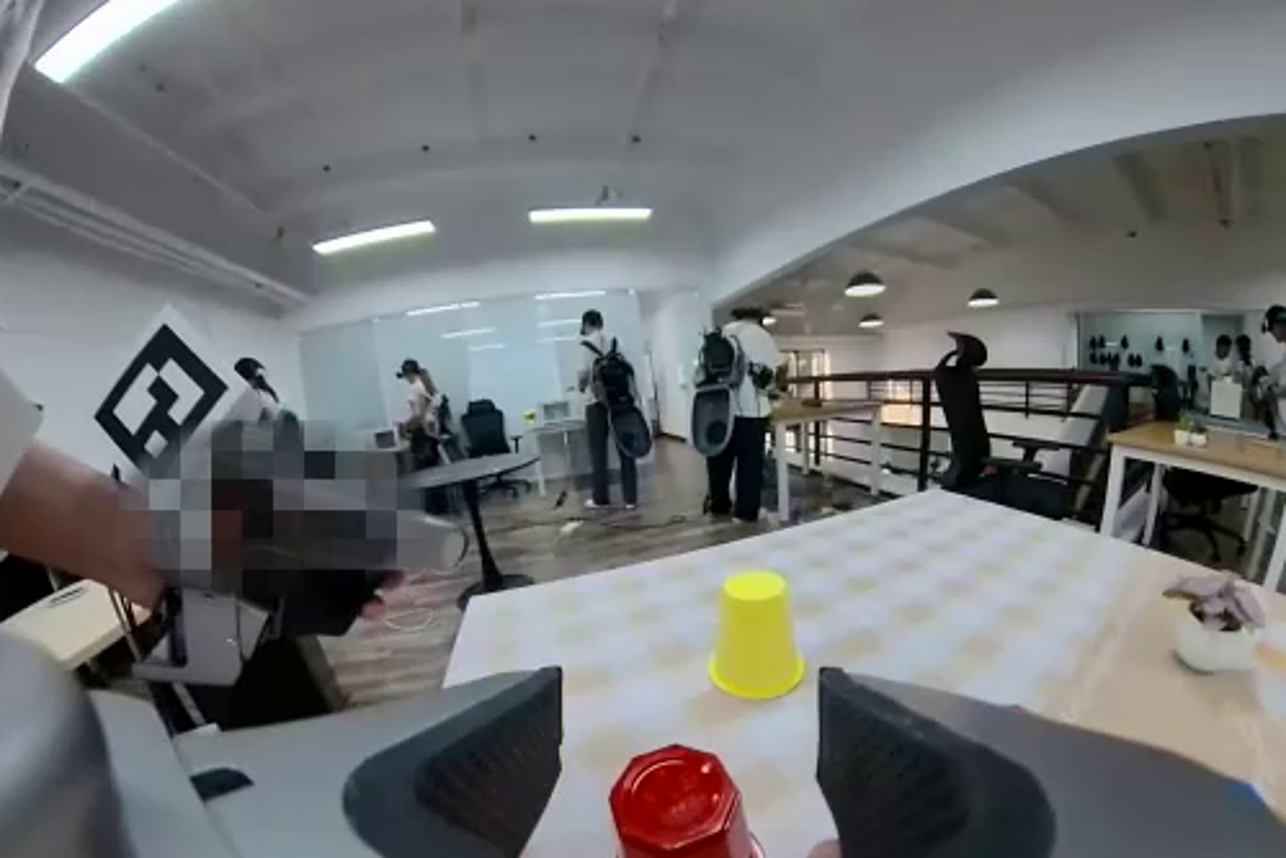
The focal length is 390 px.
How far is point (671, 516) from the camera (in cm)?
296.6
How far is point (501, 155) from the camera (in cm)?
295.3
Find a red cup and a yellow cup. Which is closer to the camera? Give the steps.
Red cup: at (663, 797), depth ≈ 12.3 cm
Yellow cup: at (753, 663), depth ≈ 25.9 cm
Comparison: 12.3 < 25.9
Answer: red cup
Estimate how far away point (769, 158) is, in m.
3.176
